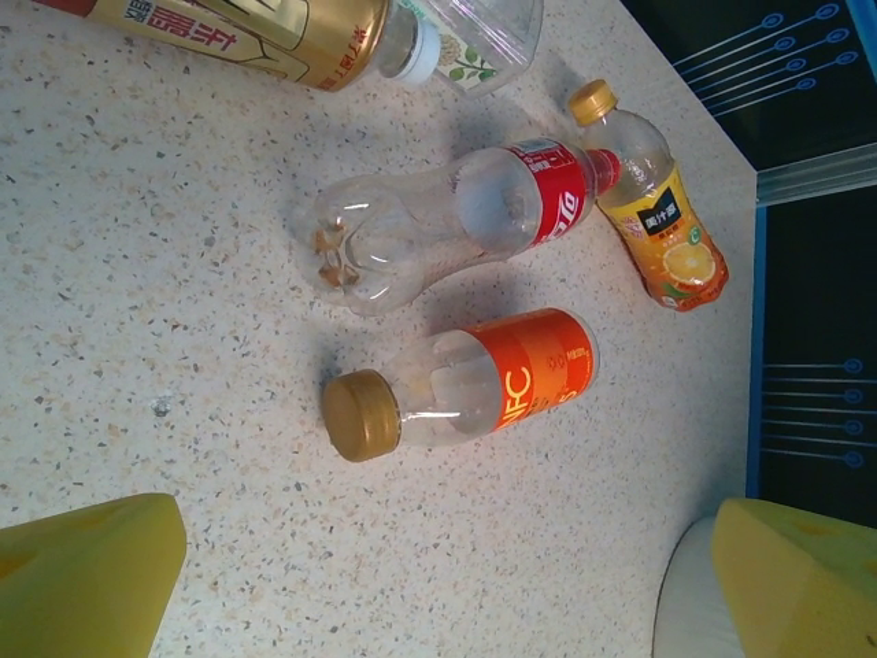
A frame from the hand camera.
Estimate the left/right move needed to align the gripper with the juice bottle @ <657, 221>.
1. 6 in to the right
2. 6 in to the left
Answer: 1.
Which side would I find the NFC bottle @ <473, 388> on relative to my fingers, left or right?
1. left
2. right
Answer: 2.
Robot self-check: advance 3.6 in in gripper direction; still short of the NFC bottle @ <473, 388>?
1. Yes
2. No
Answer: 1.
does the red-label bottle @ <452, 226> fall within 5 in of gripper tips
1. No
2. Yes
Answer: 1.
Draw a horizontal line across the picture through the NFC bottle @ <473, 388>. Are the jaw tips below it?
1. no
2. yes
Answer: 2.
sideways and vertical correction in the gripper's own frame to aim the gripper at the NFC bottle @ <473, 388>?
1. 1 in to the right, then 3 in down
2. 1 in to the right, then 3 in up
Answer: 1.
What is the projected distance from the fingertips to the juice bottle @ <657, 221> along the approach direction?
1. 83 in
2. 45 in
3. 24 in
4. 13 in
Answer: 4.
